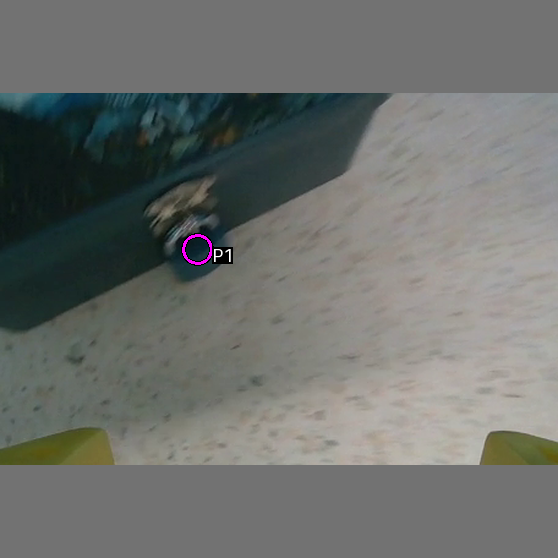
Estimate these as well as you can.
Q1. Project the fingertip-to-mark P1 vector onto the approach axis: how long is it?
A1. 0.092 m

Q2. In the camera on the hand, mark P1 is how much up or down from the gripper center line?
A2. Up: 0.004 m

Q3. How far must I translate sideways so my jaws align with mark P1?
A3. Left: 0.036 m

